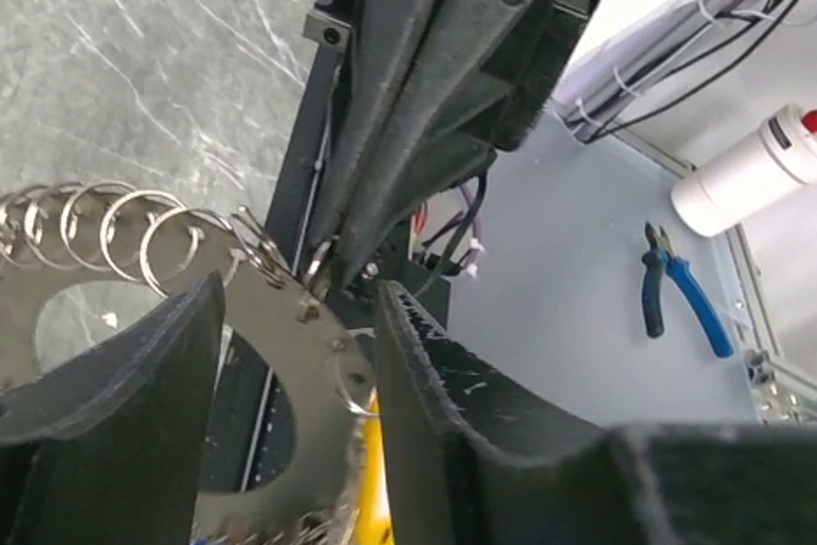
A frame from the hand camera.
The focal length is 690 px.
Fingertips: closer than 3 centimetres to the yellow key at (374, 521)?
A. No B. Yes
A. No

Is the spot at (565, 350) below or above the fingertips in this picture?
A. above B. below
B. below

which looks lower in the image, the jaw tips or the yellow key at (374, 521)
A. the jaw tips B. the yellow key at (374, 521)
B. the yellow key at (374, 521)

